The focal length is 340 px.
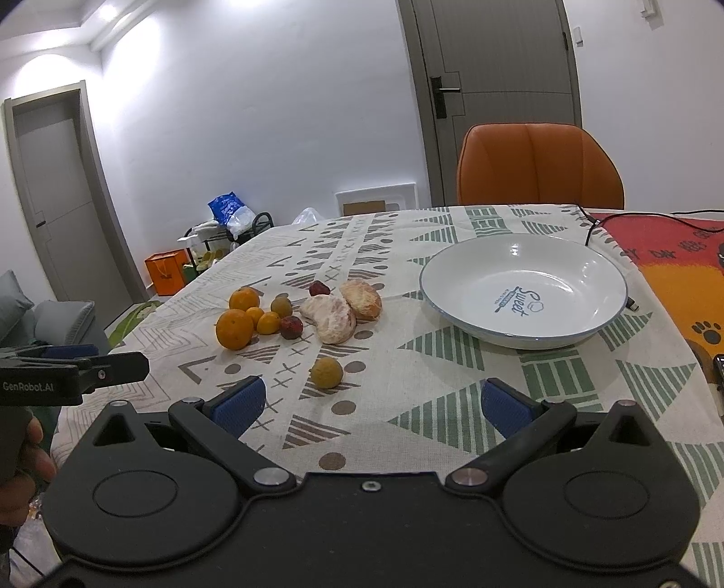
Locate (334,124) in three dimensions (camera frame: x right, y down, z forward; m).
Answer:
(-0.205, -0.956, 1.665)

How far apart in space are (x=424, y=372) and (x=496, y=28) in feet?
5.945

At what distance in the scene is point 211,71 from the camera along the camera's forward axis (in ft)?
5.127

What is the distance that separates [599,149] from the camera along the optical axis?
0.687m

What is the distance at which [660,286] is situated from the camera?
294 mm

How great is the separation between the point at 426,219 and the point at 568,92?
149.6 cm

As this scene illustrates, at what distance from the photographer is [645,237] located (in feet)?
1.341

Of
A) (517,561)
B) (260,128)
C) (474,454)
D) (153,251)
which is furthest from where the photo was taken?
(153,251)

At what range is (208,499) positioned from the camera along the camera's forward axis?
46mm

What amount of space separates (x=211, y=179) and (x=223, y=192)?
124 millimetres

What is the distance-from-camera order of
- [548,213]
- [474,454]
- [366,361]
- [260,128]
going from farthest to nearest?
[260,128]
[548,213]
[366,361]
[474,454]

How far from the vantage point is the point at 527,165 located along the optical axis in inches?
30.62

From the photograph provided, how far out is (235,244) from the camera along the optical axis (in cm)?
201.8

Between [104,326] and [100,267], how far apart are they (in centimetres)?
47.1

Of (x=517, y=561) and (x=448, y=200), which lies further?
(x=448, y=200)

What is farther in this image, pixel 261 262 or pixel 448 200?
pixel 448 200

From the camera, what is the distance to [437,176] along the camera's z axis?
5.590 feet

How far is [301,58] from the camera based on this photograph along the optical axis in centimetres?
148.1

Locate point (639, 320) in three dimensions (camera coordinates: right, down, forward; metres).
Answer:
(0.259, 0.021, 0.251)

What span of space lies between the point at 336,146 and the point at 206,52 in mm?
1109

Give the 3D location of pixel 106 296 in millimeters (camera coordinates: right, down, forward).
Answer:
(-2132, -24, 2101)

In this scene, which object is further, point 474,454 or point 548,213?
point 548,213

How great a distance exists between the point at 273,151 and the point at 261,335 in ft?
5.820
